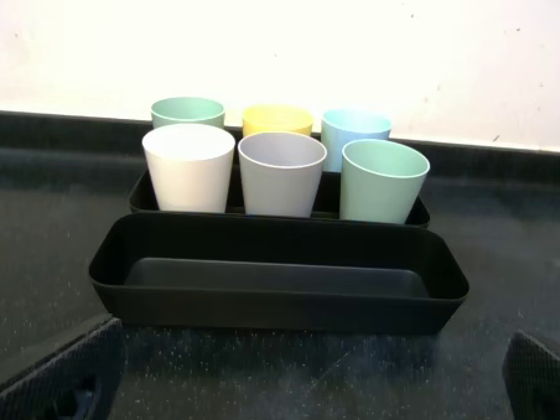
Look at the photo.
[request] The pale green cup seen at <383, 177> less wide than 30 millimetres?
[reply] no
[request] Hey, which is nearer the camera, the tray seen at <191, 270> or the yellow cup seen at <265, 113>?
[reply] The tray is in front.
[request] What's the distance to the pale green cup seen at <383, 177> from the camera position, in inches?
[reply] That's 12.4 inches.
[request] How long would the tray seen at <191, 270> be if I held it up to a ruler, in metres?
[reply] Probably 0.262 metres.
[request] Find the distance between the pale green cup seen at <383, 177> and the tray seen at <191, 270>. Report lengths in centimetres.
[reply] About 17.2 centimetres.
